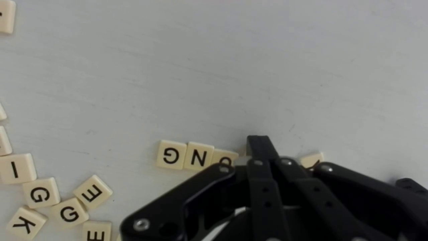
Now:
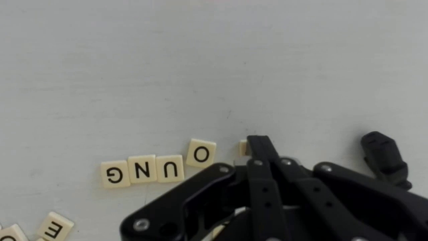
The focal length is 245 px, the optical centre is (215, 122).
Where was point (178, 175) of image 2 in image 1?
hidden
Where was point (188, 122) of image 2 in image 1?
[255, 125]
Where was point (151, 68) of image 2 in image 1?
[240, 64]
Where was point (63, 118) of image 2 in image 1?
[139, 86]
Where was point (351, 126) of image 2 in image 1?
[392, 169]
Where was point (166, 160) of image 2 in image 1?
[223, 155]
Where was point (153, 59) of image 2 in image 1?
[245, 56]
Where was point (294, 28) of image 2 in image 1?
[376, 68]
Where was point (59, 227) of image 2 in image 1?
[99, 192]
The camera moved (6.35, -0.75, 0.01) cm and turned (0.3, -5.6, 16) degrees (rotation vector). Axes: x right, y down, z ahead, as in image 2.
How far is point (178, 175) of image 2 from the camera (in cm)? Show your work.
Same point in image 1: hidden, so can't triangulate
Depth by eye ≈ 17.4 cm
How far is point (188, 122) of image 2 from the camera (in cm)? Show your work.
Same point in image 1: (255, 125)
Lens distortion: small
Corrected for the turn = (255, 125) rotated by (-0.3, 5.6, -16) degrees = (279, 112)
Parallax in x = 279 - 188 = 91 px
Pixels from centre = 279 - 215 = 64 px
Depth = (focal length · move right - pixels from centre · move ahead) / parallax = (245 · 6.35 - 64 · 0.01) / 91 = (1555.75 - 0.64) / 91 = 1555.11 / 91 = 17.1 cm
